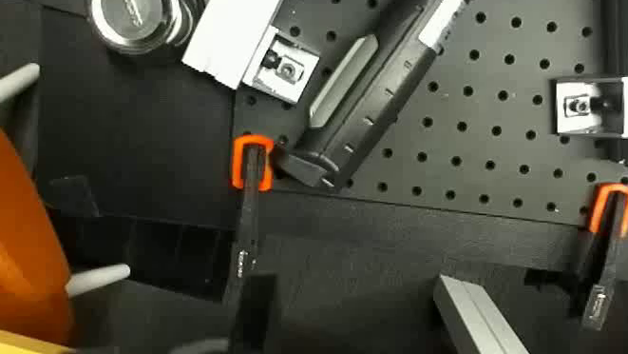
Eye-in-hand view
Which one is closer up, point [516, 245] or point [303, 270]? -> Point [516, 245]
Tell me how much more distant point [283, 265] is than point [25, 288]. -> 2 feet
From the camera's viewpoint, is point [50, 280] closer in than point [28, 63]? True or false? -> True
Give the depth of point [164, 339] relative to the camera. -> 5 feet
